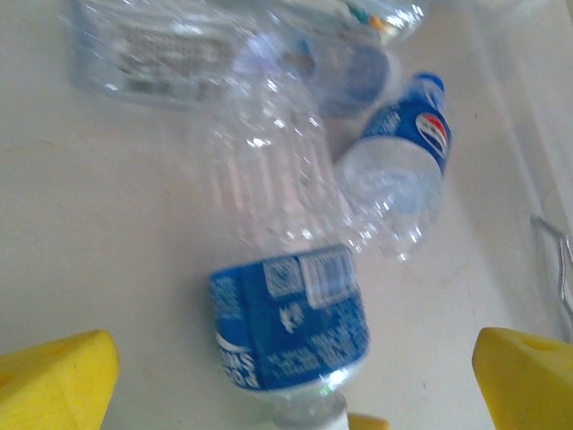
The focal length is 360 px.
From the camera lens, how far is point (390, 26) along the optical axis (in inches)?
8.67

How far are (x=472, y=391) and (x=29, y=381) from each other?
0.283 metres

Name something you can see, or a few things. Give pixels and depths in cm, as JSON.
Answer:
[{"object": "blue-labelled bottle", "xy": [288, 315], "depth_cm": 12.6}]

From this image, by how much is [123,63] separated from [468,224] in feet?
0.928

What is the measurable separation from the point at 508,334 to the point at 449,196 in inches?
9.15

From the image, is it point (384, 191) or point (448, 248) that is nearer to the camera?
point (384, 191)

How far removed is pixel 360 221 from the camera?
0.184 meters

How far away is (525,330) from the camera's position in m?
0.313

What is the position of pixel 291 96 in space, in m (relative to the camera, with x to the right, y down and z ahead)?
(0.002, -0.052, 0.156)

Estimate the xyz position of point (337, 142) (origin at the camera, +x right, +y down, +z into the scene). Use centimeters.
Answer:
(3.4, -4.8, 23.8)

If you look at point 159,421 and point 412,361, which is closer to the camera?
point 159,421

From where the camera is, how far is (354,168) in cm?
18.6

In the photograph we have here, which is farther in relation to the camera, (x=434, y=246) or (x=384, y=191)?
(x=434, y=246)

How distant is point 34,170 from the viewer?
14.3 cm

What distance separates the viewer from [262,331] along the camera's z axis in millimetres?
127

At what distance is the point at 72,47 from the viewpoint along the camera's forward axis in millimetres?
161

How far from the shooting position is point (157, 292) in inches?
6.25

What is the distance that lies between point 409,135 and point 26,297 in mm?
189
